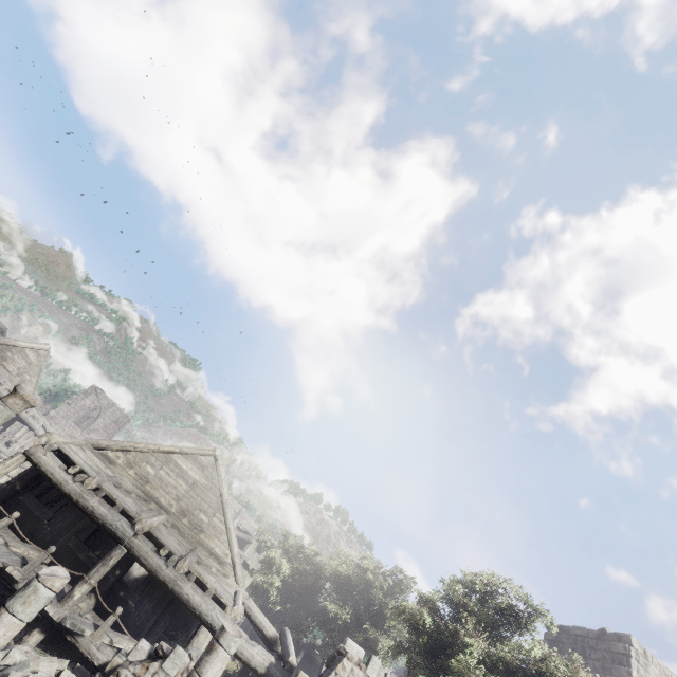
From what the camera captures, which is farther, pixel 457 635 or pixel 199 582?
pixel 199 582

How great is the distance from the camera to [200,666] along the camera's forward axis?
645 centimetres

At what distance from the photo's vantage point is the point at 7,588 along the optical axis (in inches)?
420

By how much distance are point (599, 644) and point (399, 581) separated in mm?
10895

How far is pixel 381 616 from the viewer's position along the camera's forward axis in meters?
20.9

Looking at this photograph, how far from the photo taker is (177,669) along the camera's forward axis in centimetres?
809

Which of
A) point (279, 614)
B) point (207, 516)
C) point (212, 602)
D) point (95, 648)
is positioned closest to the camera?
point (95, 648)

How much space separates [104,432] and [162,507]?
106ft

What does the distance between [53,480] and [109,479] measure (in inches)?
64.2

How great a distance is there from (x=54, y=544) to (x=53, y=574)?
716 cm

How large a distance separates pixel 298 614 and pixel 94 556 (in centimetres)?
1629

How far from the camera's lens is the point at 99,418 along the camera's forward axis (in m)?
39.2

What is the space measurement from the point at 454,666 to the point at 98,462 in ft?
46.0

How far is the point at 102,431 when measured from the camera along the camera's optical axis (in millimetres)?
38719

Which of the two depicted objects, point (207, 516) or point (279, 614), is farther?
point (279, 614)

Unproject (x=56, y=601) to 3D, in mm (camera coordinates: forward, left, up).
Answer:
(9461, 7879, -7347)

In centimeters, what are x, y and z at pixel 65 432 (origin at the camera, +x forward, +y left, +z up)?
(3722, 3007, -1029)

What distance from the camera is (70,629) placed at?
30.4 feet

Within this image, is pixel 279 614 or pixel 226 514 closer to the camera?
pixel 226 514

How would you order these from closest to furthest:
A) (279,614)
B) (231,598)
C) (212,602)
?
(212,602) < (231,598) < (279,614)

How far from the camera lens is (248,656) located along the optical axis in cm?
1030

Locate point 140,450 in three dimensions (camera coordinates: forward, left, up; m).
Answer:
(14.38, 8.42, -4.74)

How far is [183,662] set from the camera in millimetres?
8203
